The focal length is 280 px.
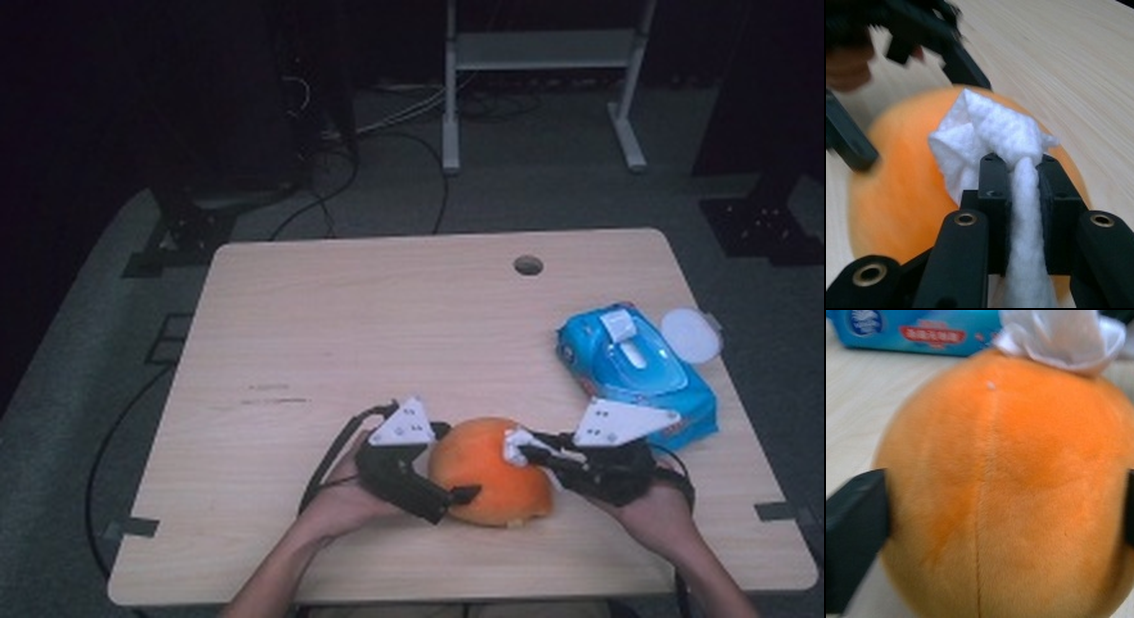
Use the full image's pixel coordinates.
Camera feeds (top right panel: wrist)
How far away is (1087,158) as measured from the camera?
0.806 ft

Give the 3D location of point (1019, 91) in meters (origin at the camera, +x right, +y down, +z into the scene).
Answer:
(0.044, -0.069, 0.308)

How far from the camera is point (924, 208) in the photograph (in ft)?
0.339

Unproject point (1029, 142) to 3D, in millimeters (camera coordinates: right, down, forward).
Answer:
(17, -4, 96)

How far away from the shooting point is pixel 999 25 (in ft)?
1.382

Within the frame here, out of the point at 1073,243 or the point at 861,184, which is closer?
the point at 1073,243

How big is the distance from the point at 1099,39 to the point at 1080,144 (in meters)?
0.236

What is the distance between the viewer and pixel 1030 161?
0.307 feet

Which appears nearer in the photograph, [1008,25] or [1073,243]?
[1073,243]

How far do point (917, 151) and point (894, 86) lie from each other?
0.728 feet

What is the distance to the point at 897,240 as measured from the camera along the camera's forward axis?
0.338ft

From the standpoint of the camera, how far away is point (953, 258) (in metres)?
0.056

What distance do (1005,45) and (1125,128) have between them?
19.6 cm

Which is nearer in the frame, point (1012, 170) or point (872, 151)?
point (1012, 170)

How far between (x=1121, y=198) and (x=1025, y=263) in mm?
176

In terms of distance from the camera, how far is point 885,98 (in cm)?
29.2

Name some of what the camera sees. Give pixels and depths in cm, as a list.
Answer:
- white wipe (989, 137): 10.2 cm

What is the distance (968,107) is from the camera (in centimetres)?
11.2
